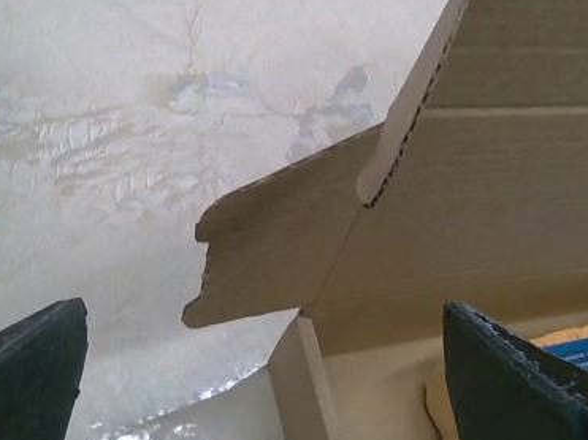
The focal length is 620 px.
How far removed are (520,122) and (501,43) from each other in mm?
29

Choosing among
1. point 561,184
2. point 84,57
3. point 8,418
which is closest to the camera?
point 8,418

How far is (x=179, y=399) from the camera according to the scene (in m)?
0.228

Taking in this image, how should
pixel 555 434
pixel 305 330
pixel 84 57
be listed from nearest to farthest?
1. pixel 555 434
2. pixel 305 330
3. pixel 84 57

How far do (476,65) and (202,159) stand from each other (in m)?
0.182

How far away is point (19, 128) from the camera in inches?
10.31

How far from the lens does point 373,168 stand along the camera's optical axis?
0.145 metres

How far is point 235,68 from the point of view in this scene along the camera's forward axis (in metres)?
0.321

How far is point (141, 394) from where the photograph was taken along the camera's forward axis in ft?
0.734

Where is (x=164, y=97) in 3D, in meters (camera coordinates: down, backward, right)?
(-0.059, -0.296, -0.062)

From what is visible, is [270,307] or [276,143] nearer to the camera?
[270,307]

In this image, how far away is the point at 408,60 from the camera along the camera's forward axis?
372mm

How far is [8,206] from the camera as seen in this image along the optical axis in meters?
0.243

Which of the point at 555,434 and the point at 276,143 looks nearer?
the point at 555,434

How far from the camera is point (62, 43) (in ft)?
0.960

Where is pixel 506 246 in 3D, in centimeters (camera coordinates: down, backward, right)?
(0.9, -20.1, 6.9)

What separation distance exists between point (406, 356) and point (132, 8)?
22.1cm

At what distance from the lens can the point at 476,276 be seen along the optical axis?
8.58 inches

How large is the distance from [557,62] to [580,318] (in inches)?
7.70

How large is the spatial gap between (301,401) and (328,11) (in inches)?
9.80

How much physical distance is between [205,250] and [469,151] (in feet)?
0.471

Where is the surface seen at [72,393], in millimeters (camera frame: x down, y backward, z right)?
(39, -140, -50)
